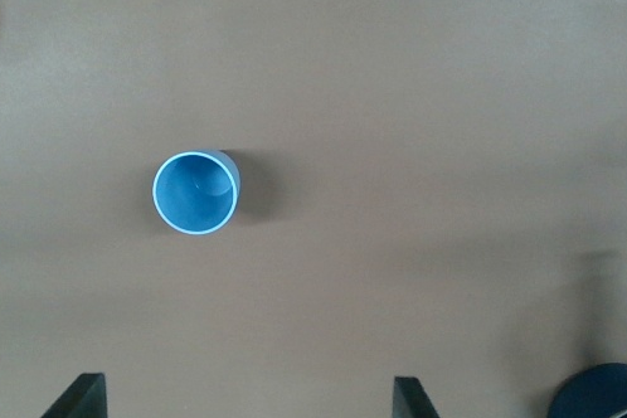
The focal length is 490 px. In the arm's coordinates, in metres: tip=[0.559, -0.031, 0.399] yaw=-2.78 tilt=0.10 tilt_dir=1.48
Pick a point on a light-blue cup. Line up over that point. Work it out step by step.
Light-blue cup: at (198, 184)
Going straight down, the gripper lands at: (289, 189)
Offset right in the image ≈ -0.105 m
Offset up in the image ≈ 0.006 m
Image right, in the arm's axes = (cos(yaw), sin(yaw)) = (cos(-2.78), sin(-2.78)) = (-0.935, -0.354)
Image up, in the arm's axes = (-sin(yaw), cos(yaw)) = (0.354, -0.935)
Move = offset right × image right + offset up × image up = -0.105 × (-0.935, -0.354) + 0.006 × (0.354, -0.935) = (0.100, 0.032) m
Target = tip + move = (0.559, -0.031) + (0.100, 0.032) = (0.659, 0.001) m
Length of the move = √(0.100² + 0.032²) = 0.105 m
Lined up before the move (within 0.02 m)? 0.105 ≥ 0.02, so no
